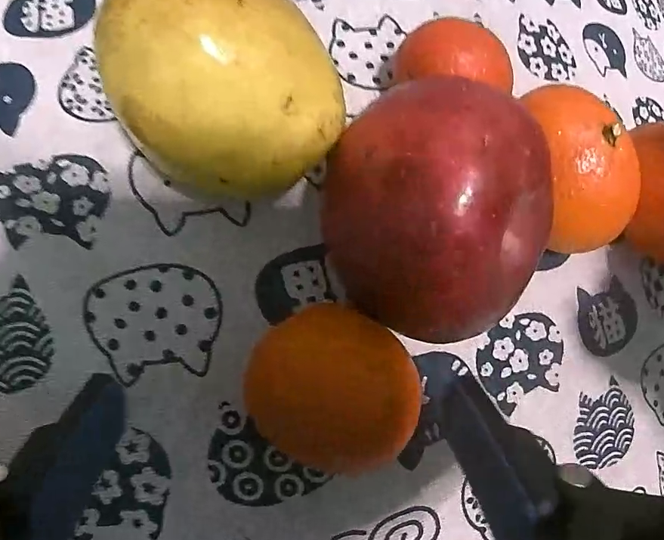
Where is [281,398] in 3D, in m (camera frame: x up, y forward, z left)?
(-0.030, 0.105, 0.011)

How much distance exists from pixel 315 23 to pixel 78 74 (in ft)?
0.312

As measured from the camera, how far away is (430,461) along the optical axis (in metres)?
0.143

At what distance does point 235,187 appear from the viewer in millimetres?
117

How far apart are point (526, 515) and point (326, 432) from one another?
5.0cm

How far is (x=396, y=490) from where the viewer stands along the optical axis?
138mm

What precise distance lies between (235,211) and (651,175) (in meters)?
0.166

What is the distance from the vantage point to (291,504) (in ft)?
0.418

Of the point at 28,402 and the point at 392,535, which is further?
the point at 392,535

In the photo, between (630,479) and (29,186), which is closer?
(29,186)

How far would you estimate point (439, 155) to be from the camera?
101mm

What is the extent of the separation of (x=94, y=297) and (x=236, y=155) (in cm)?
6.1

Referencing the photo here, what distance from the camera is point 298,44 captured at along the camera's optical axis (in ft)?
0.345

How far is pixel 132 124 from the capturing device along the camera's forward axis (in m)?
0.106

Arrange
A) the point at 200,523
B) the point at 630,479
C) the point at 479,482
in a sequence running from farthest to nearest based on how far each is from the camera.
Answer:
the point at 630,479, the point at 200,523, the point at 479,482

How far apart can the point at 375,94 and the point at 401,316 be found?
9.8 centimetres

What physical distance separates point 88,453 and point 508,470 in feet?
0.273

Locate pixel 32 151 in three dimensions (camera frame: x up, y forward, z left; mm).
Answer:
(39, 128, 100)

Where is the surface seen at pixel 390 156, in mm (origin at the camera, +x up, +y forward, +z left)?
(26, 105, -14)

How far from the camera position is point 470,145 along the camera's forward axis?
101mm

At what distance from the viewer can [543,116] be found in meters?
0.139

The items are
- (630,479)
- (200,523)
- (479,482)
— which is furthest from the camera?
(630,479)

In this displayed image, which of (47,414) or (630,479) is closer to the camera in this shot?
(47,414)
